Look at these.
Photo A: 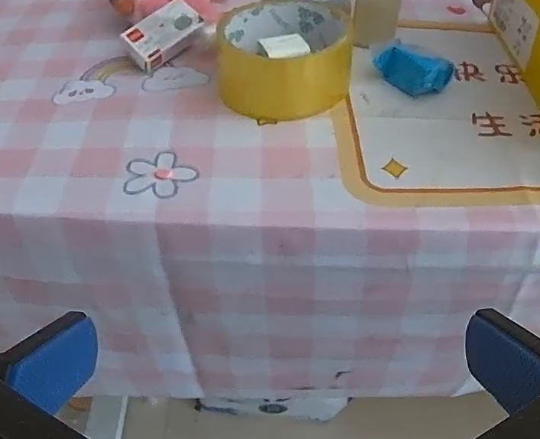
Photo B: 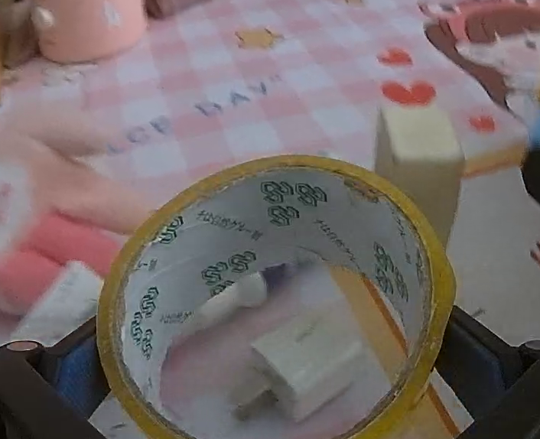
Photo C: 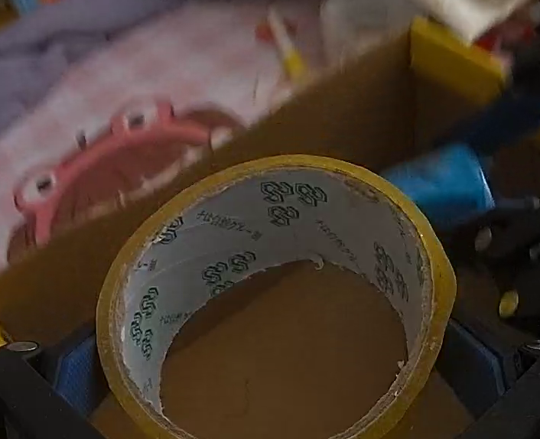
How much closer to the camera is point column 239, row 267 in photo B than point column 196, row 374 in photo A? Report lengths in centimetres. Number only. 21.9
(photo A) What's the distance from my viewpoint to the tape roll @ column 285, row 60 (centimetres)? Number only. 30.8
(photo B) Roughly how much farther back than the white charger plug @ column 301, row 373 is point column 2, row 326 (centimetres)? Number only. 4.5
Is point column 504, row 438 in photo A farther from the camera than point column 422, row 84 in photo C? no
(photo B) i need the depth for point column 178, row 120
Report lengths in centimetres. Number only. 32.4
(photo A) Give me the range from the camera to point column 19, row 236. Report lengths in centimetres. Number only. 28.6
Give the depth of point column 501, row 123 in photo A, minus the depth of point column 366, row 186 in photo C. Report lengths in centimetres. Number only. 19.7
